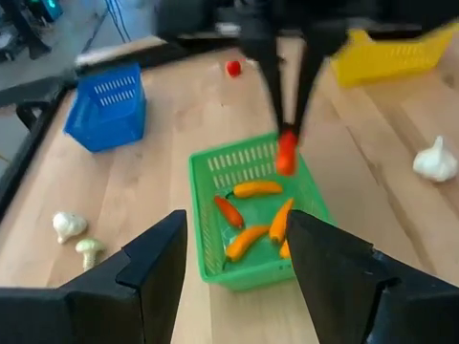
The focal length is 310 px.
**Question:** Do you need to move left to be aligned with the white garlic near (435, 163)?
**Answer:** no

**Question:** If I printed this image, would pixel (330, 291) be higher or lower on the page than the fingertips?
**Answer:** lower

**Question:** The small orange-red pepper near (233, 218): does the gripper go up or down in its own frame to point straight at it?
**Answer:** down

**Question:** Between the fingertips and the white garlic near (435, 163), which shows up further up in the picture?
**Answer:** the white garlic near (435, 163)

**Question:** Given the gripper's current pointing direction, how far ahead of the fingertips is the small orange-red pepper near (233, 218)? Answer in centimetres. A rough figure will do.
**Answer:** roughly 20cm

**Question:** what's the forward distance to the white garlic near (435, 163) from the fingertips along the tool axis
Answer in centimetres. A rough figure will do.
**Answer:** roughly 19cm

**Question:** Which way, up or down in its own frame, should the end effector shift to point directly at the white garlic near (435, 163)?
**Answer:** down

